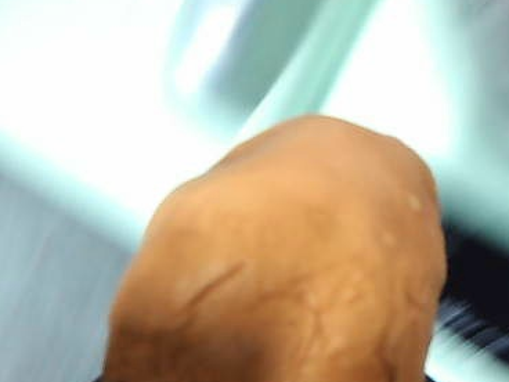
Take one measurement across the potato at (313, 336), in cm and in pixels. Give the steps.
Actual span ≈ 4.6 cm
Edge pixels: (109, 336), (430, 336)
Apparent span = 430 − 109 = 321 px
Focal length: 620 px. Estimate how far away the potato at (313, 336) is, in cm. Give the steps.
Distance from the camera = focal length × actual span ÷ apparent span = 620 × 4.6 ÷ 321 = 8.9 cm
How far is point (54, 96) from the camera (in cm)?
25.6
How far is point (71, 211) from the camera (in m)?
0.353
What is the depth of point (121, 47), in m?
0.245
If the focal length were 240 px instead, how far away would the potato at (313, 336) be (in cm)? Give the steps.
Distance from the camera = focal length × actual span ÷ apparent span = 240 × 4.6 ÷ 321 = 3.4 cm
